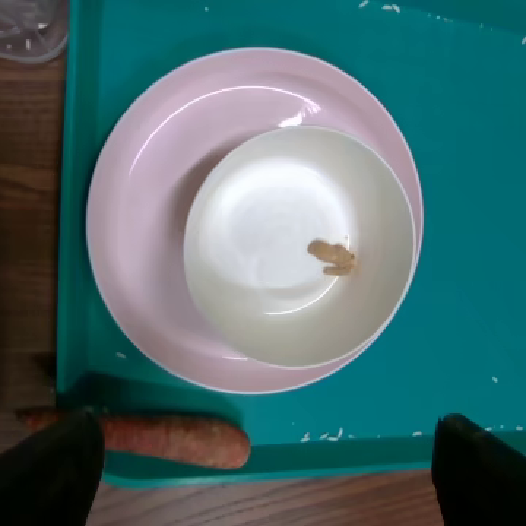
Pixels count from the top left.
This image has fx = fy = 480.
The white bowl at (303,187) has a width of 12.2 cm.
